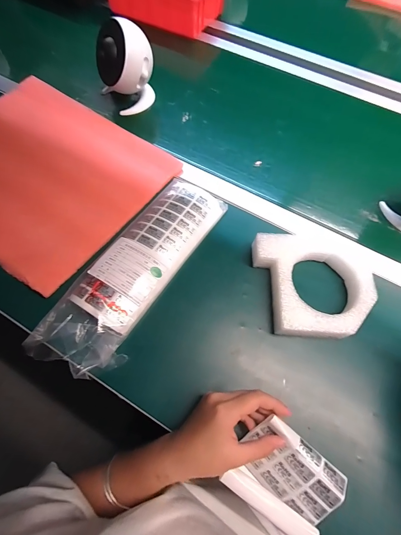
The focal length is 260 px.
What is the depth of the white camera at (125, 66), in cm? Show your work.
Edges: (121, 17), (126, 116)
Physical size ≈ 20.4 cm
Size in the image = √((126 - 121)² + (116 - 17)²) = 99 px
Depth = focal length × physical size / size in the image = 260 × 20.4 / 99 = 53.6 cm
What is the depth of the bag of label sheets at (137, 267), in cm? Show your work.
Edges: (209, 193), (65, 360)
Physical size ≈ 33.8 cm
Size in the image = √((209 - 65)² + (360 - 193)²) = 221 px
Depth = focal length × physical size / size in the image = 260 × 33.8 / 221 = 39.8 cm
